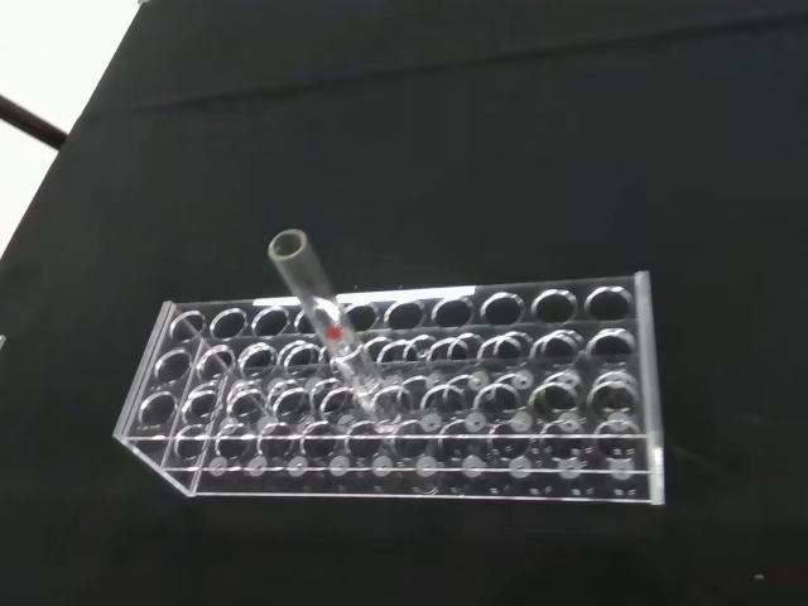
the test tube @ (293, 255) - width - 1.5 centimetres
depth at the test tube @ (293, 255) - 29.5 centimetres
